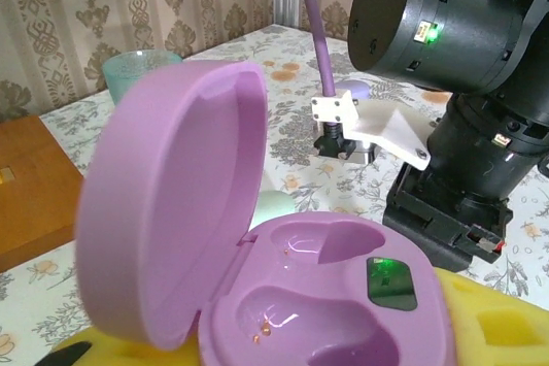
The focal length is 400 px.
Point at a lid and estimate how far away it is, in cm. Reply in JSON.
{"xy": [171, 187], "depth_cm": 6.4}
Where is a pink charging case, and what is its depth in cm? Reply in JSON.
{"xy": [317, 301], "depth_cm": 6.5}
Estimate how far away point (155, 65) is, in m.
0.438
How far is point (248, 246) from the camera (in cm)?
8.1
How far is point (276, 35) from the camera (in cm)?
80.0
